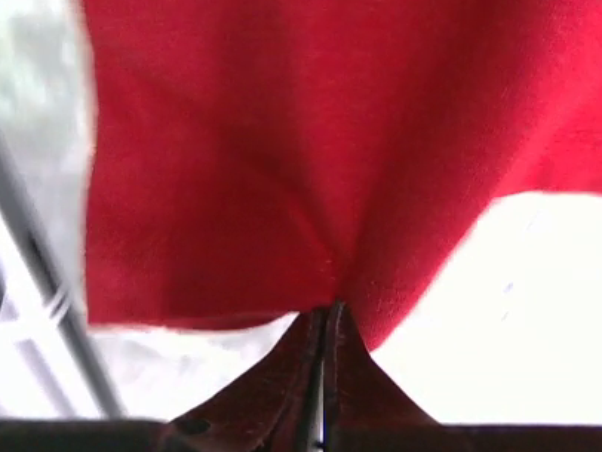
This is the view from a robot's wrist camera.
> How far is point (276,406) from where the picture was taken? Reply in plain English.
By my estimate, point (276,406) is 8.1 cm from the camera.
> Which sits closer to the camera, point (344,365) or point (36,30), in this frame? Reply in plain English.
Of point (344,365) and point (36,30), the one in front from the camera's view is point (344,365).
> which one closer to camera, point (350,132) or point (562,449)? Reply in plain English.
Comparing point (350,132) with point (562,449), the nearer to the camera is point (562,449).
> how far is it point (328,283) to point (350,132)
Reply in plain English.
The vector from point (328,283) to point (350,132) has a length of 4.6 cm.
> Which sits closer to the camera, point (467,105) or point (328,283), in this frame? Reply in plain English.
Comparing how far point (467,105) and point (328,283) are from the camera, the nearer is point (467,105).
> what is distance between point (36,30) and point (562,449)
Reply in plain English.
Taking depth into account, point (36,30) and point (562,449) are 13.8 cm apart.
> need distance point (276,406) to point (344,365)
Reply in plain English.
The 3D distance between point (276,406) and point (344,365) comes to 2.0 cm.
